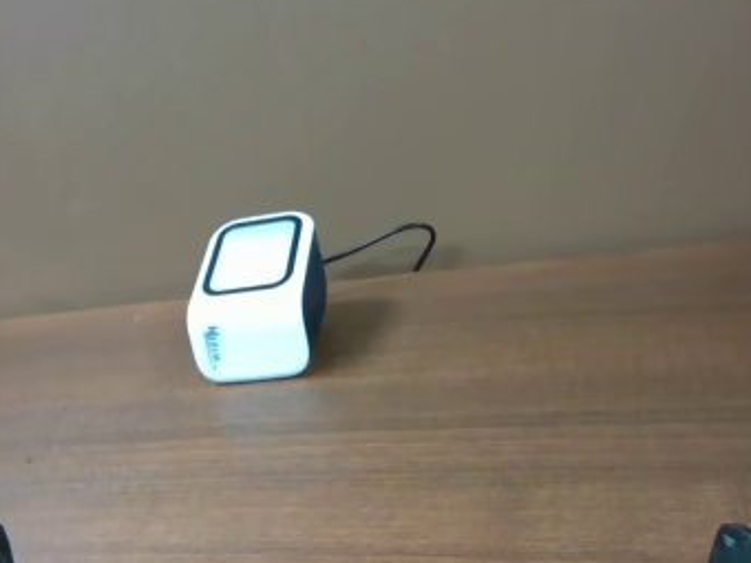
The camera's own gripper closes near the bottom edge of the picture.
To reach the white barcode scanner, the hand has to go left.
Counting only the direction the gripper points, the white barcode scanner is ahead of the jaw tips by 40.7 cm.
